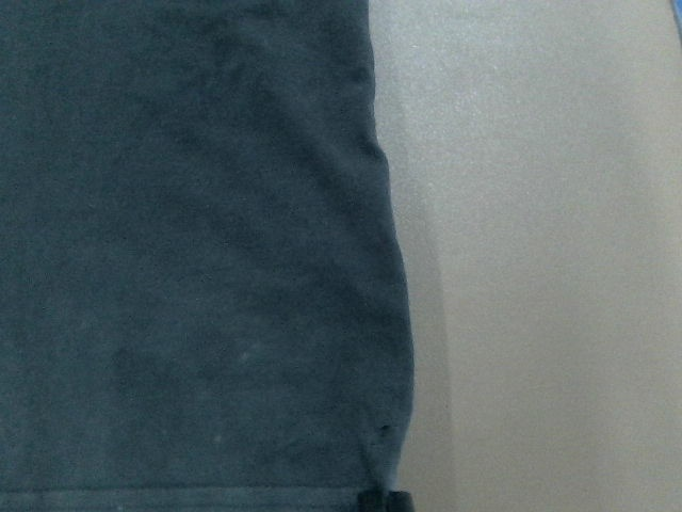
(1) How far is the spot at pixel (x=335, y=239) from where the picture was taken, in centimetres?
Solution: 17.7
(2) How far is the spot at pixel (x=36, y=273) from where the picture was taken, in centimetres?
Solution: 18.3
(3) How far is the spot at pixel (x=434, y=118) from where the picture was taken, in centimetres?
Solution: 19.4
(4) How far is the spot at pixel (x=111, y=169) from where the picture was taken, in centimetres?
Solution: 19.0
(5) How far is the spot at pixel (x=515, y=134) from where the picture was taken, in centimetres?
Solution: 19.2
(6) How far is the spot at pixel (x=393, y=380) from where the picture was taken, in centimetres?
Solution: 16.7
